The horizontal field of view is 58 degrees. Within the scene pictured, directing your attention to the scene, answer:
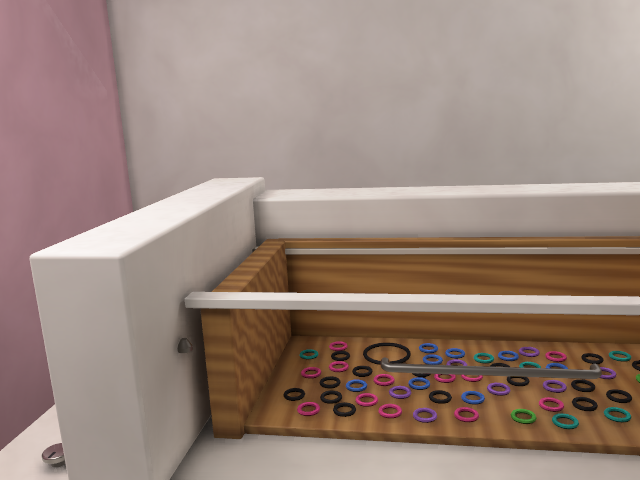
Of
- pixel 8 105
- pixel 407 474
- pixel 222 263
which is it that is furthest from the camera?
pixel 8 105

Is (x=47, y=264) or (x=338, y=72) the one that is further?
(x=338, y=72)

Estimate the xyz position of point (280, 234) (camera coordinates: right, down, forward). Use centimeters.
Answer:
(-10.7, -1.5, 155.3)

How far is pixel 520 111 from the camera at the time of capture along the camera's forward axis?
225.4 centimetres

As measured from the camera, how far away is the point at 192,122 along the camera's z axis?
2.488 m

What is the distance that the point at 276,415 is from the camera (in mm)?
1188

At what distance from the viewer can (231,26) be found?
2360 mm

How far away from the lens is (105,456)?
962 mm

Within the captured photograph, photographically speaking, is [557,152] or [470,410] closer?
[470,410]

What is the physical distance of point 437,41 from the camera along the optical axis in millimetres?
2242

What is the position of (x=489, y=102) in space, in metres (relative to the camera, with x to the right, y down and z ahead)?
(0.671, -0.545, 2.265)

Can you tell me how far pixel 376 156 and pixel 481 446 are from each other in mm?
1505

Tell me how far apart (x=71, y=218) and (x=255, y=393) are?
129.6cm

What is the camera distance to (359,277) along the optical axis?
1514 mm

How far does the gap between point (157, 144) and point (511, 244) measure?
169.3cm

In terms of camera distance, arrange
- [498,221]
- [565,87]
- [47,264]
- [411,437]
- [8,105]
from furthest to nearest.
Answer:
[565,87]
[8,105]
[498,221]
[411,437]
[47,264]

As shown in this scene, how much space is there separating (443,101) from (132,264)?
1.711 metres

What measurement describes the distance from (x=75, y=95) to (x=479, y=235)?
1.631 metres

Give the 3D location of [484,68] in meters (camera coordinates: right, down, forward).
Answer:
(0.644, -0.671, 2.238)

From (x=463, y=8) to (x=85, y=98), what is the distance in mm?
1519

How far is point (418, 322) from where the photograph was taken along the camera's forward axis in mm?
1517

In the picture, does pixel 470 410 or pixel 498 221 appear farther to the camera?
pixel 498 221

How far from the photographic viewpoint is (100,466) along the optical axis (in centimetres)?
96.9
